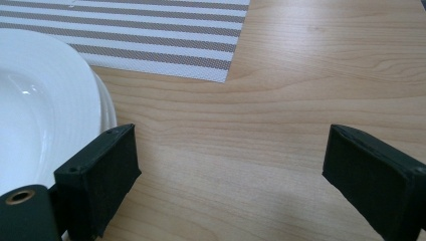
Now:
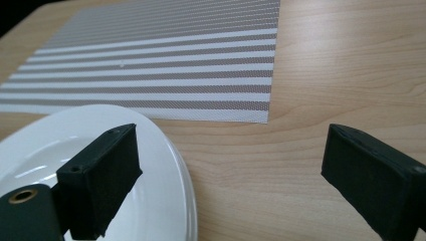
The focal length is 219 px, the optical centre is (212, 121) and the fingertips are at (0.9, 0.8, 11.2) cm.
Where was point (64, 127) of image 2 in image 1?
out of view
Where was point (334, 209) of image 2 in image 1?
[280, 177]
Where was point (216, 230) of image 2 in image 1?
[146, 192]
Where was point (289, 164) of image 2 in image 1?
[241, 127]
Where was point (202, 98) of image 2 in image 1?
[157, 50]
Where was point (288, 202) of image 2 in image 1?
[232, 166]
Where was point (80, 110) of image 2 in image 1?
out of view
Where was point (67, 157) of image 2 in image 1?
out of view
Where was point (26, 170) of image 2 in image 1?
out of view
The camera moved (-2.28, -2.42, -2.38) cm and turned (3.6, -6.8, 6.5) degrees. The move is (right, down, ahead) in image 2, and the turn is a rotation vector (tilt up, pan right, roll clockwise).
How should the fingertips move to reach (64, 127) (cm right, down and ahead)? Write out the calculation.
Same point in image 1: out of view, so can't triangulate
Depth by eye ≈ 19.0 cm
Right of the camera = (x - centre x) * depth / focal length = (64 - 212) * 19.0 / 219 = -12.8 cm
Down from the camera = (y - centre y) * depth / focal length = (127 - 121) * 19.0 / 219 = 0.5 cm
Offset = (right, down, depth) - fingertips = (-12.8, 0.5, 19.0) - (0.9, 0.8, 11.2) = (-13.7, -0.3, 7.8) cm
Between the fingers? no
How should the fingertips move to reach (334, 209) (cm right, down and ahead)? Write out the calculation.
Same point in image 1: (280, 177)
Lens distortion: small
Corrected for the turn = (280, 177) rotated by (-3.6, 6.8, -6.5) degrees = (318, 185)
Disparity in y = 185 - 209 = -24 px
Pixels from centre = 185 - 121 = 64 px
Depth = (focal length * move down - pixels from centre * move ahead) / disparity = (219 * (-2.42) - 64 * (-2.38)) / (-24) = (-529.98 - (-152.32)) / (-24) = -377.66 / (-24) = 15.7 cm
Right of the camera = (x - centre x) * depth / focal length = (334 - 212) * 15.7 / 219 = 8.7 cm
Down from the camera = (y - centre y) * depth / focal length = (209 - 121) * 15.7 / 219 = 6.3 cm
Offset = (right, down, depth) - fingertips = (8.7, 6.3, 15.7) - (0.9, 0.8, 11.2) = (7.8, 5.5, 4.5) cm
Between the fingers? no
